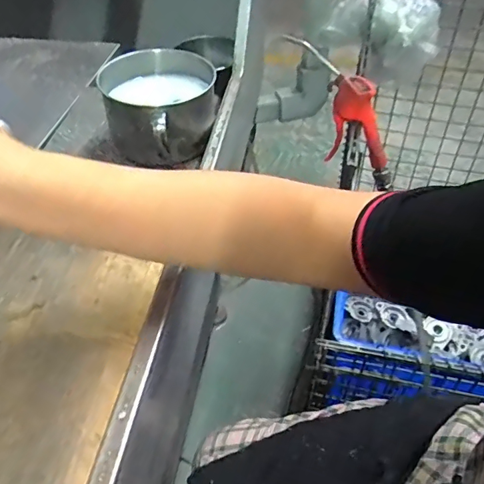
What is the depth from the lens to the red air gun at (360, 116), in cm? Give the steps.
Edges: (336, 77), (354, 188)
Actual size parallel to the image plane ≈ 15.7 cm
Size in pixels = √((354 - 336)² + (188 - 77)²) = 112 px
Focal length ≈ 480 px
Depth = focal length × actual size / size in pixels = 480 × 15.7 / 112 = 67.3 cm
